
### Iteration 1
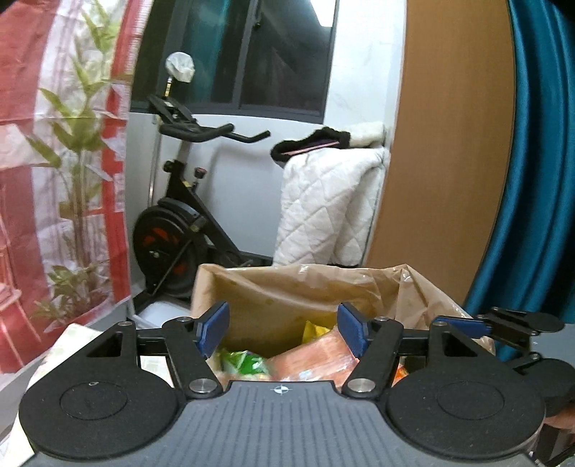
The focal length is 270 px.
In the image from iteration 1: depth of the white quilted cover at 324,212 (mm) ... 755
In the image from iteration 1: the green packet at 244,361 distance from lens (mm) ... 307

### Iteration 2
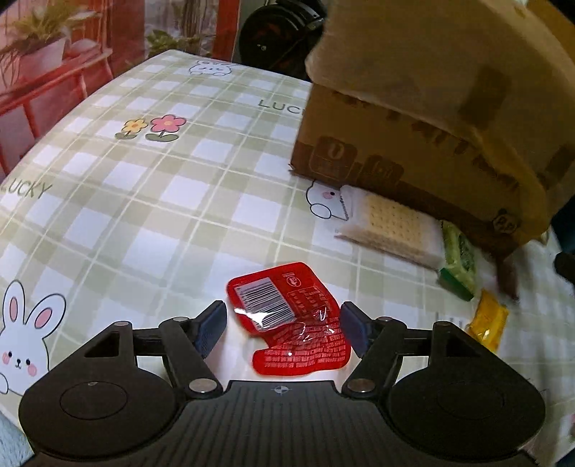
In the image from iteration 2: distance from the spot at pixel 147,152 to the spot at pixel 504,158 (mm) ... 341
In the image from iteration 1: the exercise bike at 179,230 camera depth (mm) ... 1112
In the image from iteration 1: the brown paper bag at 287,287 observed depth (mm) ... 349
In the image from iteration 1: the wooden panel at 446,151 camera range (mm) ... 513
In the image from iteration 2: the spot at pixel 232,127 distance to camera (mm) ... 291
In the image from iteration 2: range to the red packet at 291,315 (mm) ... 175
